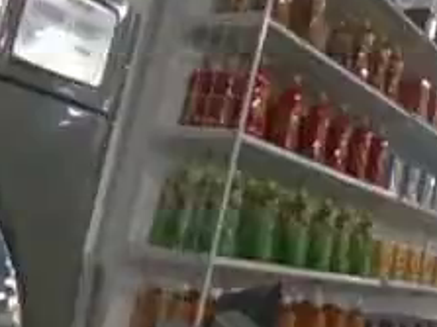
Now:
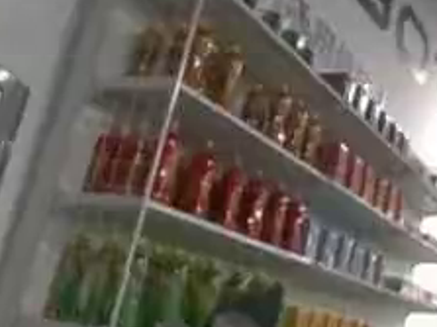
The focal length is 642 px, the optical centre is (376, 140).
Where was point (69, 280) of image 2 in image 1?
[170, 210]
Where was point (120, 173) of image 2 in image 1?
[213, 107]
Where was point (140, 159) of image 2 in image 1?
[231, 94]
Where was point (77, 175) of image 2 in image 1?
[173, 109]
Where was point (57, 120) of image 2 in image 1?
[153, 58]
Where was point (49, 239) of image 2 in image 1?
[151, 170]
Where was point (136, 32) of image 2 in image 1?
out of view
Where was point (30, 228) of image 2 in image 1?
[132, 161]
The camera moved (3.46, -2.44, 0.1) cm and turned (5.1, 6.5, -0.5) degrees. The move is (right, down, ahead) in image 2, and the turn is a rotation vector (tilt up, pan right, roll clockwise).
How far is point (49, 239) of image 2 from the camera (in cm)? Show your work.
Same point in image 1: (151, 170)
Lens distortion: small
Corrected for the turn = (151, 170) rotated by (-5.1, -6.5, 0.5) degrees = (63, 228)
Shift in x = 63 - 49 = 14 px
Pixels from centre = 63 - 376 = -313 px
Depth = (focal length * move right - pixels from centre * move ahead) / shift = (642 * 3.46 - (-313) * 0.1) / 14 = (2221.32 - (-31.3)) / 14 = 2252.62 / 14 = 160.9 cm
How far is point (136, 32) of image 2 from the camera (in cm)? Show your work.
Same point in image 1: out of view, so can't triangulate
Estimated depth ≈ 178.6 cm
